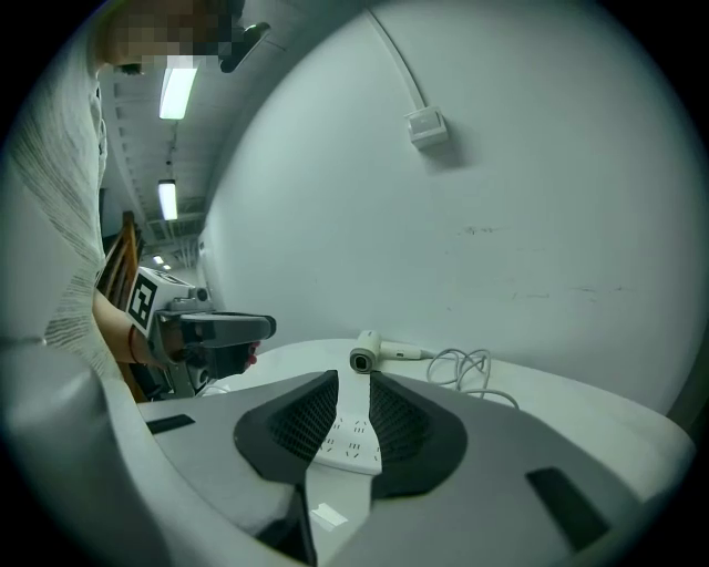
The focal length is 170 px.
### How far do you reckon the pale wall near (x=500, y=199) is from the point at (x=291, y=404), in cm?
46.2 cm

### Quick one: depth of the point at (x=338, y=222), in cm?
54.7 cm

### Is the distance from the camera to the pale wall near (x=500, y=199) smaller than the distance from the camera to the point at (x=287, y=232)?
yes

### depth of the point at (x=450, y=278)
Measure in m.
0.377 m

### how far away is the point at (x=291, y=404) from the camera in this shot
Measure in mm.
64 mm

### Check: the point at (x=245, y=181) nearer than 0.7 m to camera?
no

